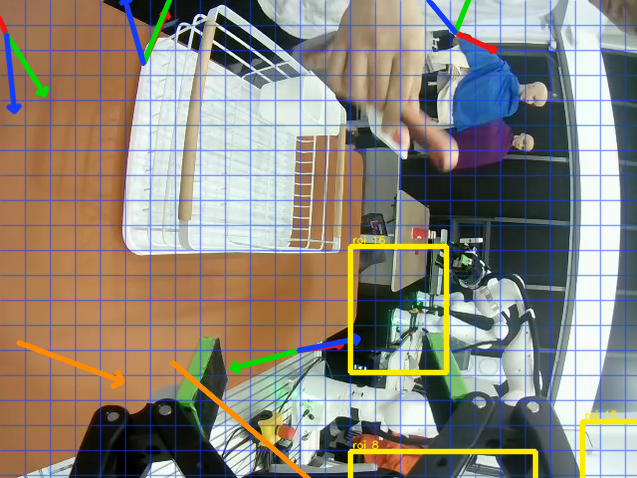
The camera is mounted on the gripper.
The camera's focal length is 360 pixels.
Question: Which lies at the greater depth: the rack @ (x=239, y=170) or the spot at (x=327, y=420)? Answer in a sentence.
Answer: Between the spot at (x=327, y=420) and the rack @ (x=239, y=170), the one that lies farther from the camera is the spot at (x=327, y=420).

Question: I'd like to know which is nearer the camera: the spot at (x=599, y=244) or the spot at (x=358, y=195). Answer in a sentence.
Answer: Between the spot at (x=599, y=244) and the spot at (x=358, y=195), the one closer to the camera is the spot at (x=358, y=195).

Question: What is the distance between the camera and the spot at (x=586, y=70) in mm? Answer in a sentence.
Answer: The photo places the spot at (x=586, y=70) at a depth of 3548 mm.

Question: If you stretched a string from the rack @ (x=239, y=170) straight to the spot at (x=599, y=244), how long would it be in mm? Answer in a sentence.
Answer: The distance from the rack @ (x=239, y=170) to the spot at (x=599, y=244) is 4847 mm.

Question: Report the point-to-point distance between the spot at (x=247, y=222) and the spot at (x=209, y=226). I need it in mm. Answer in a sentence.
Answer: The distance of the spot at (x=247, y=222) from the spot at (x=209, y=226) is about 105 mm.

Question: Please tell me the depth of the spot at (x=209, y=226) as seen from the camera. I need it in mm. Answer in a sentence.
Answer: The scene depth at the spot at (x=209, y=226) is 582 mm.

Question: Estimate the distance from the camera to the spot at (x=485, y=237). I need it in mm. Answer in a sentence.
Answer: By my estimate, the spot at (x=485, y=237) is 4572 mm from the camera.

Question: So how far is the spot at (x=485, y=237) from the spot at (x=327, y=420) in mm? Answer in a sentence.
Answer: The direct distance between the spot at (x=485, y=237) and the spot at (x=327, y=420) works out to 4227 mm.

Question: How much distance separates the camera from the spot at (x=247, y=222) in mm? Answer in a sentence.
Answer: The estimated depth of the spot at (x=247, y=222) from the camera is 675 mm.

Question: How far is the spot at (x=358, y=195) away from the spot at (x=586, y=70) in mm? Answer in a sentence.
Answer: The distance separating the spot at (x=358, y=195) and the spot at (x=586, y=70) is roughly 4809 mm.

